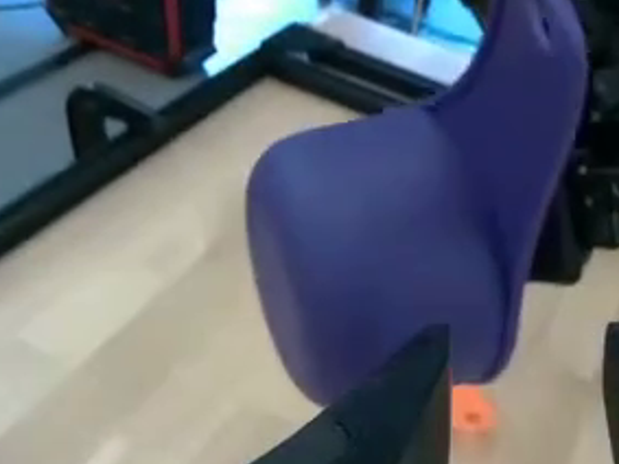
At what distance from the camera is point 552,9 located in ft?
0.417

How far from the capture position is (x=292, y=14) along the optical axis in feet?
8.802

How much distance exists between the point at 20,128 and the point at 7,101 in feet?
0.454

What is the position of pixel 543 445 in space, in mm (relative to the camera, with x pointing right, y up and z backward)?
(141, -130, -412)

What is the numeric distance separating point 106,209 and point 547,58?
0.464 metres

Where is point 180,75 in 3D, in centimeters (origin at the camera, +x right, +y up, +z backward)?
(-38.9, 49.2, -235.1)

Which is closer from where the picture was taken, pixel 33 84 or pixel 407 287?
pixel 407 287

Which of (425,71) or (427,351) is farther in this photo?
(425,71)

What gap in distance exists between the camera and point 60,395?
1.427 feet

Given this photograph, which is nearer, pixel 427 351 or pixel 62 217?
pixel 427 351

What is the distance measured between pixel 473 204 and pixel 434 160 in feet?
0.047

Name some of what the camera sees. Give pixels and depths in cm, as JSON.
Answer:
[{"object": "cup", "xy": [407, 230], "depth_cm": 15.5}]

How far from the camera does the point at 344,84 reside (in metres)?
0.684

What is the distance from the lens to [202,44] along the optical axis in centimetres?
234.5

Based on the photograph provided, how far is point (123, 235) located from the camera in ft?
1.753

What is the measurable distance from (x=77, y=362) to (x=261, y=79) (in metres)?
0.348

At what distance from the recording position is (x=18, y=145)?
210.6 cm

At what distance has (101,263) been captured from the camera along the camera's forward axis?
513mm
